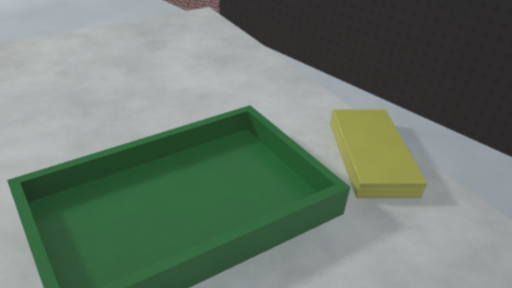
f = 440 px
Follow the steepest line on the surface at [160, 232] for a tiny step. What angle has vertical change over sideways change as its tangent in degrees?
around 0 degrees
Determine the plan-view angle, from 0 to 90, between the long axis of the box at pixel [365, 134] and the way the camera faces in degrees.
around 6 degrees
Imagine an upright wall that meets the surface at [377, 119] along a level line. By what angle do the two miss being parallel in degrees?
around 90 degrees
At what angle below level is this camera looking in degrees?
around 35 degrees
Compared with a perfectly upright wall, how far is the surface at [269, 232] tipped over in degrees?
around 0 degrees
